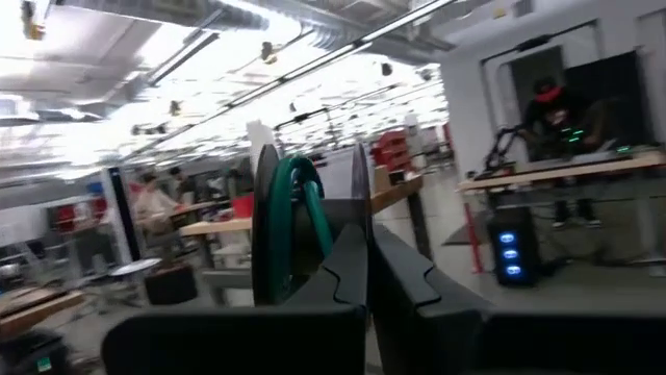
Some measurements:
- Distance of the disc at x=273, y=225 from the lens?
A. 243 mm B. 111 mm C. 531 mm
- B.
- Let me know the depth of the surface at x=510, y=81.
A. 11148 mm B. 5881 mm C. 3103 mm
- C.
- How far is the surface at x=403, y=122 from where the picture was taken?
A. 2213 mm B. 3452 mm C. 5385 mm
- C.
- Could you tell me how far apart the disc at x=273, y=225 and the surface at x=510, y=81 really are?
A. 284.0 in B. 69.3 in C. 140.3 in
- C.
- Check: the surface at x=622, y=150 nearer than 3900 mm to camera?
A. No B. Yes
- B.
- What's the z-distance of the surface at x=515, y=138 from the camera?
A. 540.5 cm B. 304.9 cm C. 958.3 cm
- B.
